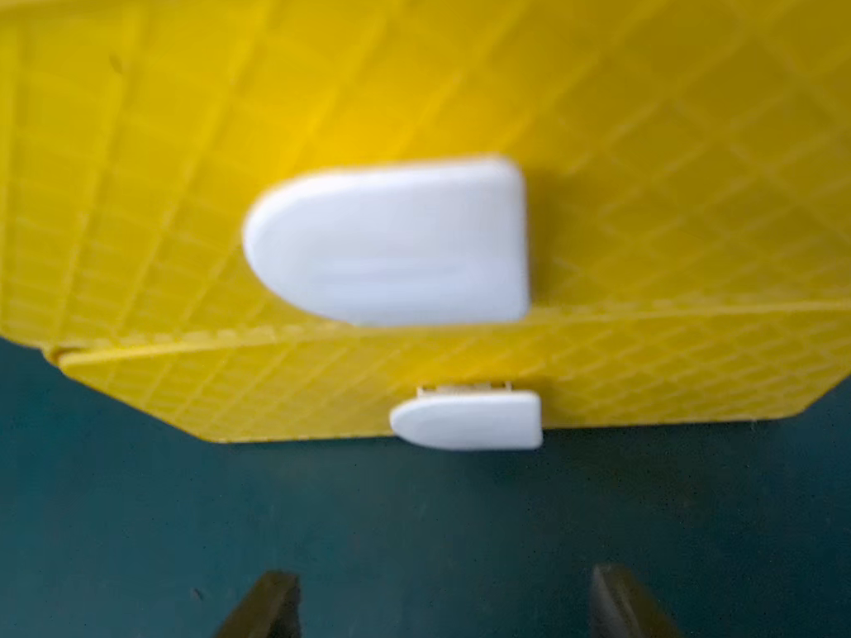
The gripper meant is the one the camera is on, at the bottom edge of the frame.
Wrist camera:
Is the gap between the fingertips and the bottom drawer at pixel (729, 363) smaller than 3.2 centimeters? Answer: No.
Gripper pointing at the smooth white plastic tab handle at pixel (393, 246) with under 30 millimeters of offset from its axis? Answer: No.
